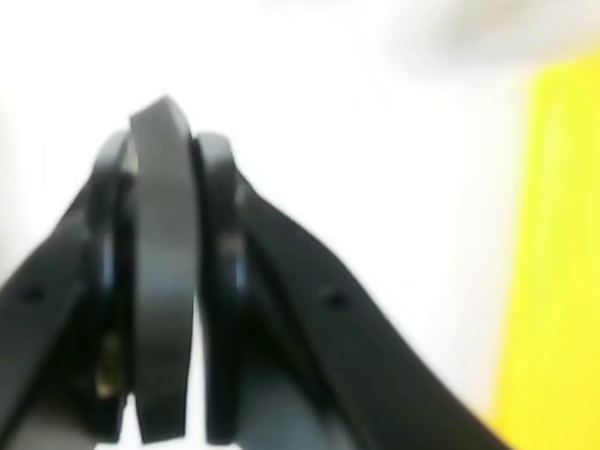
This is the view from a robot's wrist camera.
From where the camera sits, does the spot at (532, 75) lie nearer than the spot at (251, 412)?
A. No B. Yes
A
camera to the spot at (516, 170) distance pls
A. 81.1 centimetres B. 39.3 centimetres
B
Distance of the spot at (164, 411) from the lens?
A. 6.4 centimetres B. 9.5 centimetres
B
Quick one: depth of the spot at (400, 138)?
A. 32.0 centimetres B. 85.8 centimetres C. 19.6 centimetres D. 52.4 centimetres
A
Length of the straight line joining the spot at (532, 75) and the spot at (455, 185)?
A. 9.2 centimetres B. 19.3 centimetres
A
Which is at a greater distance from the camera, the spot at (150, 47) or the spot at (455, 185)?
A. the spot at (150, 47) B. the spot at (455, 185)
B
